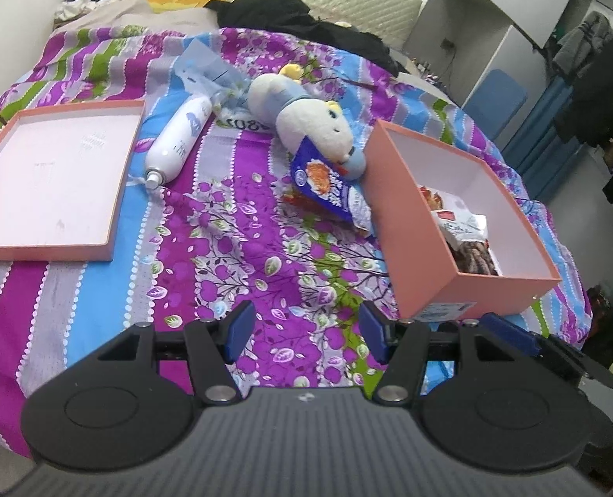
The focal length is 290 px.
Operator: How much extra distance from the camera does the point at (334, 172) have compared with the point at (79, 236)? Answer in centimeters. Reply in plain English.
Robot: The gap is 16.2 cm.
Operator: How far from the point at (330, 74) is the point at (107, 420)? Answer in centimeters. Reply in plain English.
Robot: They're about 75.3 cm apart.
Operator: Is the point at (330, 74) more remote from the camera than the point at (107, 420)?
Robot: Yep.
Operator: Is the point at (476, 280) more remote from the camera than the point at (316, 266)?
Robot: Nope.
